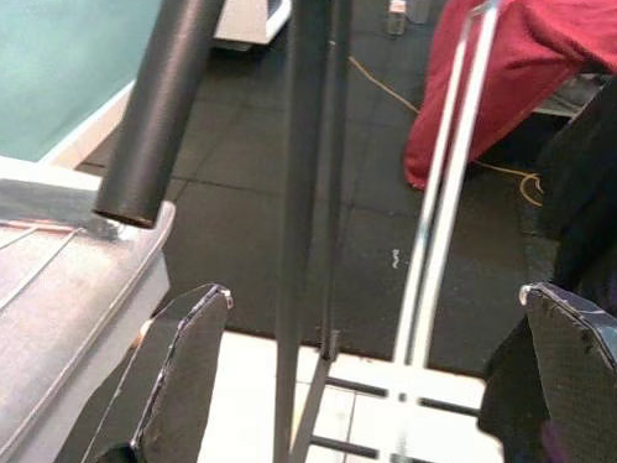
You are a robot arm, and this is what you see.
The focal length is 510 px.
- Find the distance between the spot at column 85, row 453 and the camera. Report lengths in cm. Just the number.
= 6.7
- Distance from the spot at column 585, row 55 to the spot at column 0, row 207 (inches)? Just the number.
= 47.0
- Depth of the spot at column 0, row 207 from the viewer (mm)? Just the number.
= 751
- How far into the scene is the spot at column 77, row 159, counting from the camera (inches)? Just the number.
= 53.4
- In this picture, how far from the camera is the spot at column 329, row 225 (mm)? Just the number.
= 662
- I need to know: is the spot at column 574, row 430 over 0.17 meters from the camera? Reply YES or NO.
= NO.
